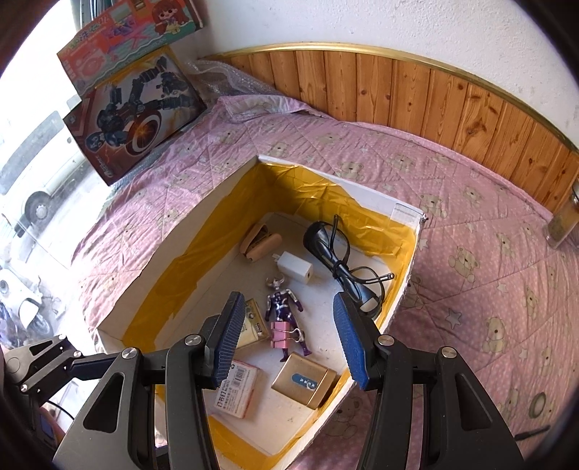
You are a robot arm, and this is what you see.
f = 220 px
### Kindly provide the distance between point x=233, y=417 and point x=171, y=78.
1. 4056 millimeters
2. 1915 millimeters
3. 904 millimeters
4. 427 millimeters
3

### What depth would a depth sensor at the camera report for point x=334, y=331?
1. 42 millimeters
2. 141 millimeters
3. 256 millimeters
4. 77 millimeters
3

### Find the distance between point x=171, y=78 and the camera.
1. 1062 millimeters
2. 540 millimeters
2

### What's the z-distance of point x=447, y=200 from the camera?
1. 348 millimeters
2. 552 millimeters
1

